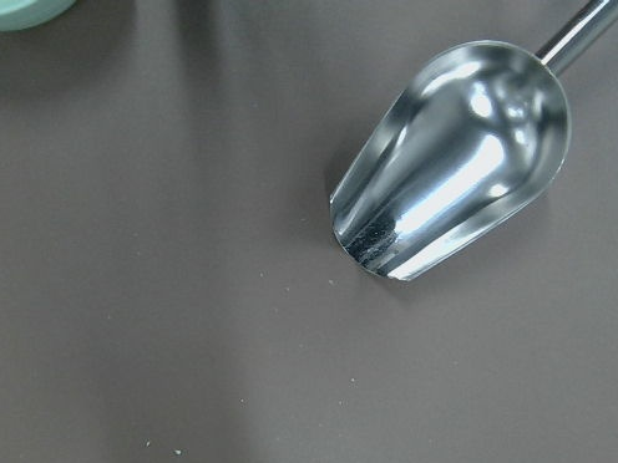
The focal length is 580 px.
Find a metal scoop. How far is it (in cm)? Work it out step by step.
Pixel: (454, 156)
Edges: (419, 72), (553, 177)
Apparent size = sqrt((553 - 419)^2 + (177 - 72)^2) = 170 px
Real size: about 9.8 cm
Distance from the camera = focal length * real size / apparent size = 580 * 9.8 / 170 = 33.4 cm
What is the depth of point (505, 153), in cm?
33.4
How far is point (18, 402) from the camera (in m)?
0.36
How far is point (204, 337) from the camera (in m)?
0.36
